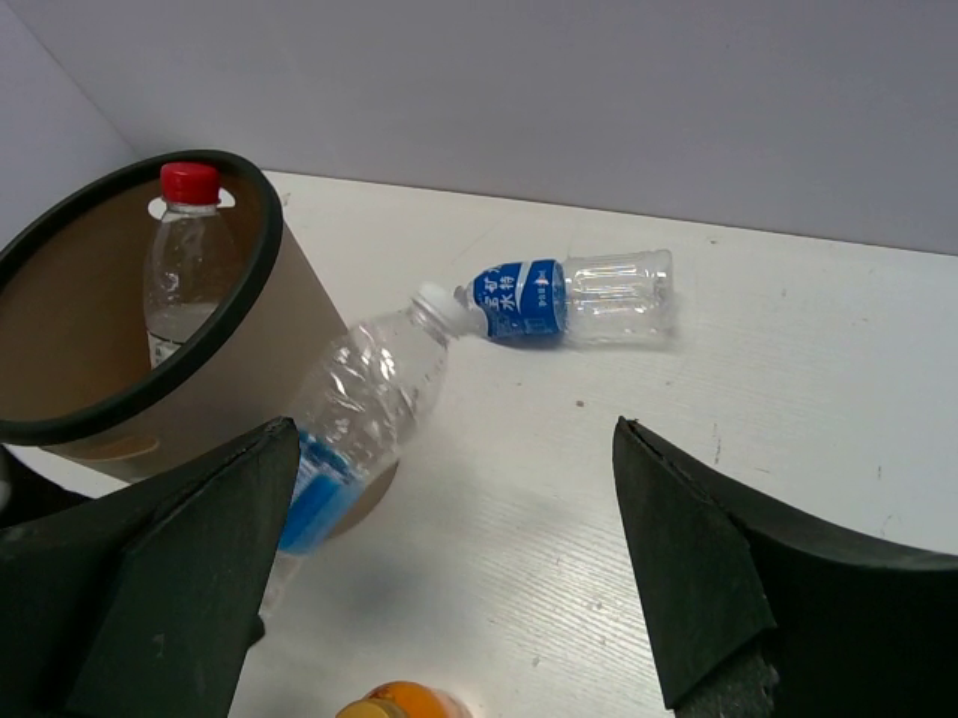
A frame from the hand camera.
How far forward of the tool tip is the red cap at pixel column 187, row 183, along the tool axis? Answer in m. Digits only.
0.213
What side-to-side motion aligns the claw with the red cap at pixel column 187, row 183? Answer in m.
left by 0.164
